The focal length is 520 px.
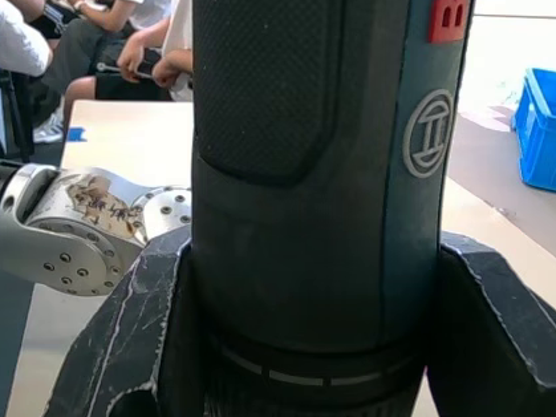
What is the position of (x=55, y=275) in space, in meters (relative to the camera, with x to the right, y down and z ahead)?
(-0.107, 0.032, 0.252)

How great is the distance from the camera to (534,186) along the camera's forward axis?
57.0cm

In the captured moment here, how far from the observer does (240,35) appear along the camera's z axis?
58 millimetres

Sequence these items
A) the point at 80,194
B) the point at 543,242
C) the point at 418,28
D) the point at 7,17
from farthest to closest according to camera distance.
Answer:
1. the point at 7,17
2. the point at 543,242
3. the point at 80,194
4. the point at 418,28

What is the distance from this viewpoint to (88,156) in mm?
558

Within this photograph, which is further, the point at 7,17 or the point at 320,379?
the point at 7,17

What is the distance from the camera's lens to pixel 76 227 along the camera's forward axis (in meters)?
0.240

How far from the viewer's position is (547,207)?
0.527m

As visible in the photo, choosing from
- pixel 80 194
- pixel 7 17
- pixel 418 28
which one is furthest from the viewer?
pixel 7 17

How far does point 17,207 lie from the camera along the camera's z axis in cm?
23.8

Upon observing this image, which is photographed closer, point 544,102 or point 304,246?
point 304,246

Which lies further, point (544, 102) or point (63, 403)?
point (544, 102)

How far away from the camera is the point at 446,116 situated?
6.4 centimetres

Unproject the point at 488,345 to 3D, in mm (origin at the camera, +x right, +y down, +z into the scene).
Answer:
(26, 17, 65)

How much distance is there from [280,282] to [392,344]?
0.062ft

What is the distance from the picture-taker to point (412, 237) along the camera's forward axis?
6.7cm

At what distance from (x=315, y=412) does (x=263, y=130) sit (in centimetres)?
4.1

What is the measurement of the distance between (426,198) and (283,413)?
37mm

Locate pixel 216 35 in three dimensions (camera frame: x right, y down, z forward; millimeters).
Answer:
(-7, -21, 61)

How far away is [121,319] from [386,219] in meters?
0.035

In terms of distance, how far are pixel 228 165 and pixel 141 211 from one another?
19.5 centimetres

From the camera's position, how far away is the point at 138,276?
0.074 meters

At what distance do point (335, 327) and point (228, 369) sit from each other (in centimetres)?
1.9
